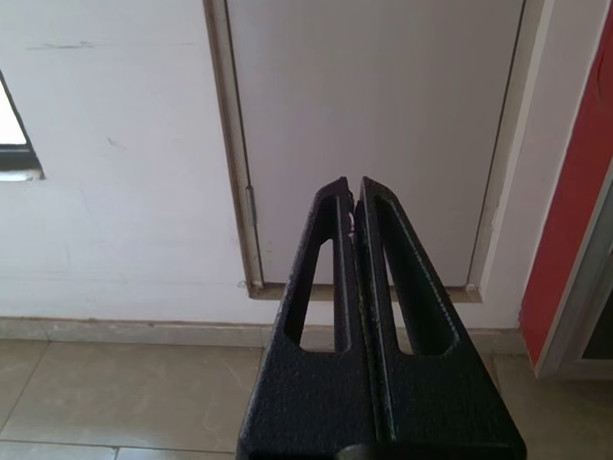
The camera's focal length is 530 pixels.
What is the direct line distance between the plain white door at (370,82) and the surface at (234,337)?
80.7 cm
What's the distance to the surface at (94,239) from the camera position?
128.7 cm
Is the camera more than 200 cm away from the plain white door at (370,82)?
No
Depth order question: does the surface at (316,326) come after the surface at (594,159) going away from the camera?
Yes
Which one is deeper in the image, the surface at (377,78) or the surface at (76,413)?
The surface at (76,413)
